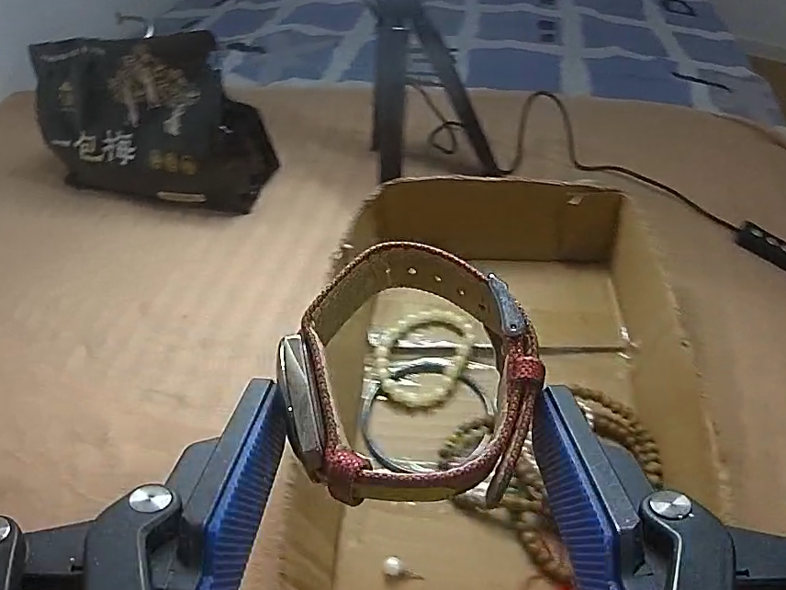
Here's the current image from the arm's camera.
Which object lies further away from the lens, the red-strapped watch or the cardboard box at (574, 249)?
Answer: The cardboard box
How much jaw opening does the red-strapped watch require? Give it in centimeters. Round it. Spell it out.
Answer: Five centimetres
